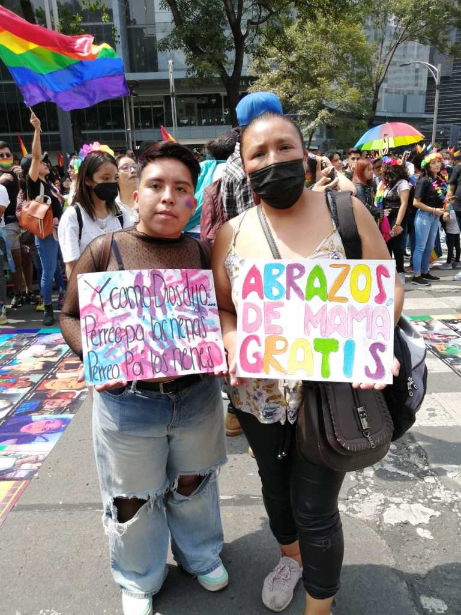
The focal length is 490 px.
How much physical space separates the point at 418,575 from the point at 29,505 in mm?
1959

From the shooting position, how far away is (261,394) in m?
1.71

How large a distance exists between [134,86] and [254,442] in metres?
25.4

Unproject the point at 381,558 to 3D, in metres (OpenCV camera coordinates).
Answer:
(0.68, 1.14, 2.20)

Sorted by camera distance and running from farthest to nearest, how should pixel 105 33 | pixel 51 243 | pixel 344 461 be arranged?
1. pixel 105 33
2. pixel 51 243
3. pixel 344 461

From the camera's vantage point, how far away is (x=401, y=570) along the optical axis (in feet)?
7.02

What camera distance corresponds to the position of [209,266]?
1840mm

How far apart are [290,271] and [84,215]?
2122mm

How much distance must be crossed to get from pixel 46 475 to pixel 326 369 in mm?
2080

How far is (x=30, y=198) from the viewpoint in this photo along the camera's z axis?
576 centimetres

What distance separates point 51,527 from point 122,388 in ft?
3.90

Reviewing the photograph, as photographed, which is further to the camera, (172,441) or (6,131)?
(6,131)

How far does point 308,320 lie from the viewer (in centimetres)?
160

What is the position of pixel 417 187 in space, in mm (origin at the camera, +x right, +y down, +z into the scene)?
(2924, -1882, 7598)

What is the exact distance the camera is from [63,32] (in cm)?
1391

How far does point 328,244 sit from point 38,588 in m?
1.86

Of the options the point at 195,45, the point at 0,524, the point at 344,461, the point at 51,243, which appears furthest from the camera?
the point at 195,45

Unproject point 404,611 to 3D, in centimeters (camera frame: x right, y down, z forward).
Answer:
(69, 121, 193)

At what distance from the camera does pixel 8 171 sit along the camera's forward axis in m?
6.90

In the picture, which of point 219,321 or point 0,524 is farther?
point 0,524

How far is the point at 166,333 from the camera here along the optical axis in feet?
5.50

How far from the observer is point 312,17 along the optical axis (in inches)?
498

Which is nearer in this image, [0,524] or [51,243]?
[0,524]
